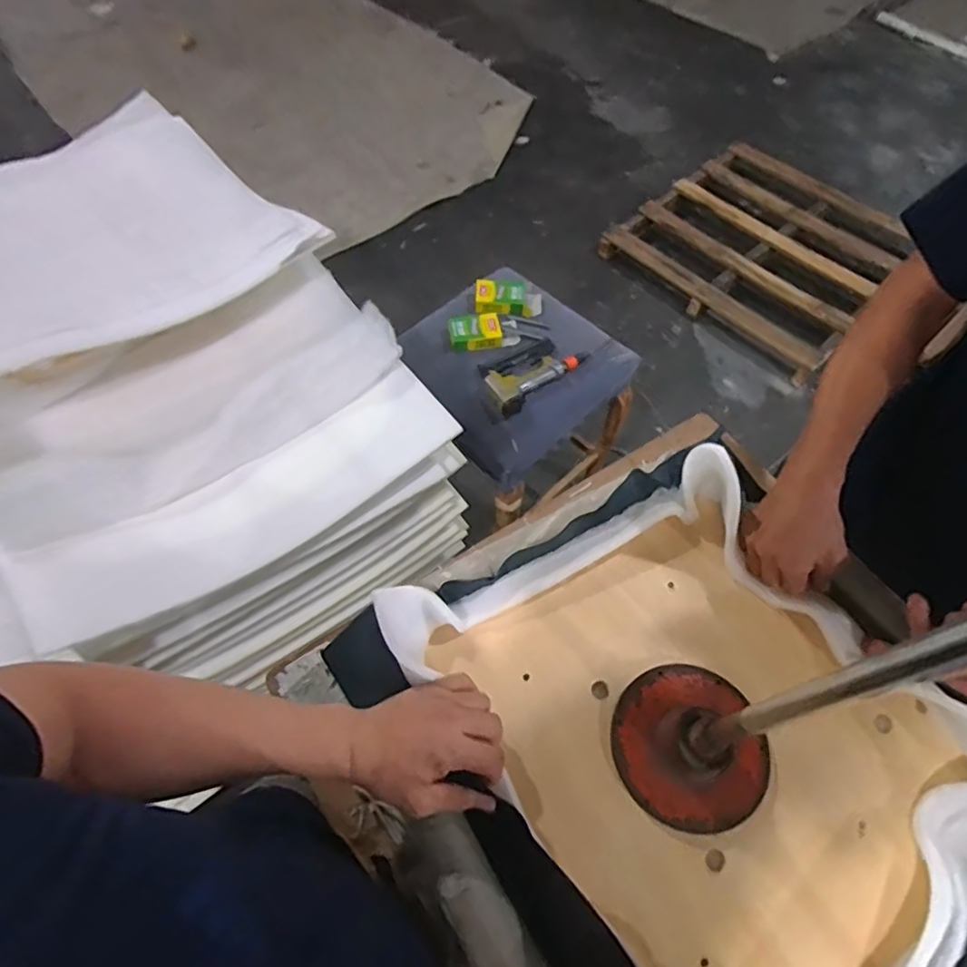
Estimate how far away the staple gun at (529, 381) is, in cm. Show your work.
Edge pixels: (494, 403), (588, 352)
Real size ≈ 23.0 cm
Size in the image = √((588 - 494)² + (403 - 352)²) = 107 px
Focal length ≈ 600 px
Depth = focal length · real size / size in the image = 600 · 23.0 / 107 = 129.0 cm
